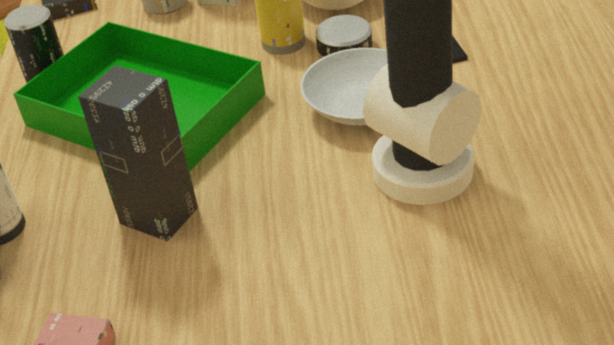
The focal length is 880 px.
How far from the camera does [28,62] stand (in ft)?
4.177

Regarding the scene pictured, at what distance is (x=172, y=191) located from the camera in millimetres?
1033

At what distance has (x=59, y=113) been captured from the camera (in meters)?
1.190

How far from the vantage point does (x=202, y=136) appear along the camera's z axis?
1152mm

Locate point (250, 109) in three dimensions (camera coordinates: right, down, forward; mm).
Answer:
(-80, -90, 1237)

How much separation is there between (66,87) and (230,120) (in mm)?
281

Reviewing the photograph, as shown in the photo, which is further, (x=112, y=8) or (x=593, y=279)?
(x=112, y=8)

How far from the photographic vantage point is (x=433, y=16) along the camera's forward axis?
91.2 cm

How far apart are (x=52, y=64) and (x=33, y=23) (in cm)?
6.5

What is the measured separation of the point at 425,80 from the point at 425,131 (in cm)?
5.9

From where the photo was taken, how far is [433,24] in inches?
36.16

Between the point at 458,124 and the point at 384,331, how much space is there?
10.10 inches

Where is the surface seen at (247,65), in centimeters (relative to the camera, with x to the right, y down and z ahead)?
(-8.5, -15.2, 124.1)

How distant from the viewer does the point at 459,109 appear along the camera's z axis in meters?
0.995

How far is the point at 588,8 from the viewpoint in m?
1.352

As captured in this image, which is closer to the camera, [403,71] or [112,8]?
[403,71]

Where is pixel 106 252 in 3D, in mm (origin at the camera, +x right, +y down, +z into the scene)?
(-241, 96, 1051)

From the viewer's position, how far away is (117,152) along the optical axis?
3.233 ft

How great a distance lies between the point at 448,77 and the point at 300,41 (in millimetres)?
405

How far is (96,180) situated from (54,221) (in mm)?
84
